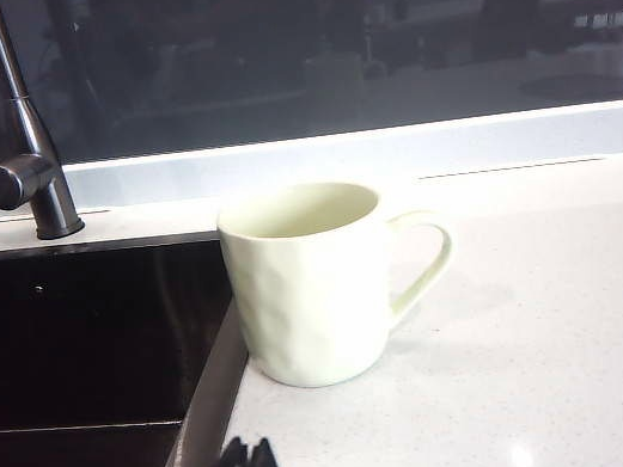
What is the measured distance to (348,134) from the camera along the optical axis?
1.967 feet

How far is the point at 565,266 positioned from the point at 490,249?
5.5 cm

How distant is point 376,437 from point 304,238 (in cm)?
10.0

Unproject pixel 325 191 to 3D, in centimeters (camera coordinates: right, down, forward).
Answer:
(0.8, -2.5, 32.3)

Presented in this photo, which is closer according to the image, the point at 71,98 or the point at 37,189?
the point at 37,189

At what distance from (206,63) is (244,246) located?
1.267ft

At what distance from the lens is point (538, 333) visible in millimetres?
314

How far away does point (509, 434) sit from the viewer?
0.808ft

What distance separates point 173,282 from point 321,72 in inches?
10.70

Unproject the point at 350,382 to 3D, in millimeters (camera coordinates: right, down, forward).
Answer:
(21, 81, 293)

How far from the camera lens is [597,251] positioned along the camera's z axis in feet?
1.311

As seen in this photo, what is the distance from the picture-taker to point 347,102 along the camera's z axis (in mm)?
598

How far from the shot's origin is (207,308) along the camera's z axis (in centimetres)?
51.0

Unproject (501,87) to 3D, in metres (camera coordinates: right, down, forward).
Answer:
(0.201, -0.154, 0.585)

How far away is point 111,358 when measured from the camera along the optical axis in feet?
1.743

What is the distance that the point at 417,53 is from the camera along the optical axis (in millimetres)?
576

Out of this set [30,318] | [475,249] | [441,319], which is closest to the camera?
[441,319]

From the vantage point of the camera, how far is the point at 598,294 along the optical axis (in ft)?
1.136

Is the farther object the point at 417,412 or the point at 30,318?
the point at 30,318

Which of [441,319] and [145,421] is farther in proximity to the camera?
[145,421]

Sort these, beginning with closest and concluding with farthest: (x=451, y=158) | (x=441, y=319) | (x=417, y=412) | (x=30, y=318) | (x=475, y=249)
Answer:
(x=417, y=412), (x=441, y=319), (x=475, y=249), (x=30, y=318), (x=451, y=158)

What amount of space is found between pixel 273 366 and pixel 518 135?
1.332 feet

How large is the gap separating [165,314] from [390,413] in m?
0.305
